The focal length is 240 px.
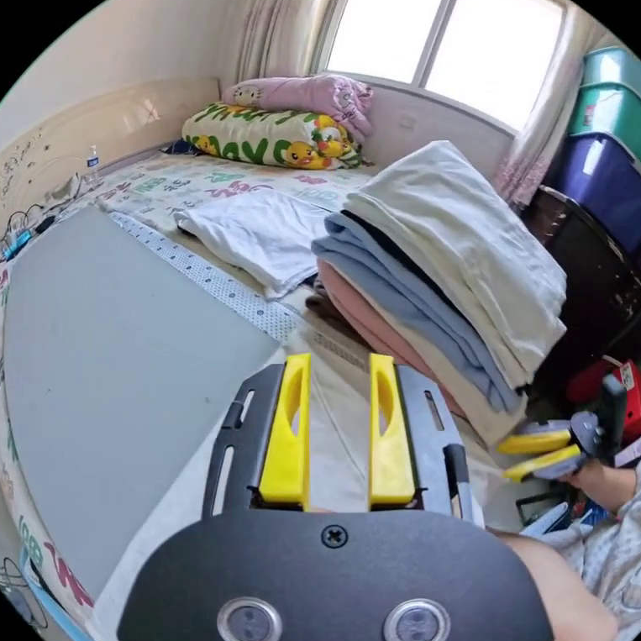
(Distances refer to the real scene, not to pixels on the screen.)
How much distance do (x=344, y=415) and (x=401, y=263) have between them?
0.667 ft

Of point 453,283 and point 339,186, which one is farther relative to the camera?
point 339,186

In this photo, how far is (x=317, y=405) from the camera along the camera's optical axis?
0.879 ft

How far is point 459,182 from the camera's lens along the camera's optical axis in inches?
11.87

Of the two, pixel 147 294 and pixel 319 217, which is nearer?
pixel 147 294

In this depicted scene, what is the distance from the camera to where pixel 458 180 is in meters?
0.303

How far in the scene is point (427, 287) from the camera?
28.1cm

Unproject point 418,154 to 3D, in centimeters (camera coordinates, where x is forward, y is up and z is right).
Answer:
(31.0, 27.1, 14.9)

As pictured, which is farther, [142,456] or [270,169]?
[270,169]

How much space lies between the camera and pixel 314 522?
0.042m

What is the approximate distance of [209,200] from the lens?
2.093 ft

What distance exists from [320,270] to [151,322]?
0.887 ft

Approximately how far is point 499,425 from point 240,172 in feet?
3.848

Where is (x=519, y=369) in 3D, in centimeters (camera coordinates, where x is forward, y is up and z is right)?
(23.8, -5.7, 26.3)

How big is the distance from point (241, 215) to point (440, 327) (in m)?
0.500

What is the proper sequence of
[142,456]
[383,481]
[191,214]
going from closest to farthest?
[383,481] → [142,456] → [191,214]

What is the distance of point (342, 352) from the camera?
0.331 metres

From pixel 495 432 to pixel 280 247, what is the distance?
504 millimetres

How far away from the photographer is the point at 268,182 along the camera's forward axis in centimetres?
79.6

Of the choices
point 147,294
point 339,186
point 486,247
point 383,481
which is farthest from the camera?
point 339,186

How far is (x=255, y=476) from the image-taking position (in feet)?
0.197

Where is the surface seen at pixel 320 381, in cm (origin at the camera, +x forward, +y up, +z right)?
(29.1, -7.7, 0.0)

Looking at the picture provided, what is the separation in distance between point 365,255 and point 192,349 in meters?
0.260
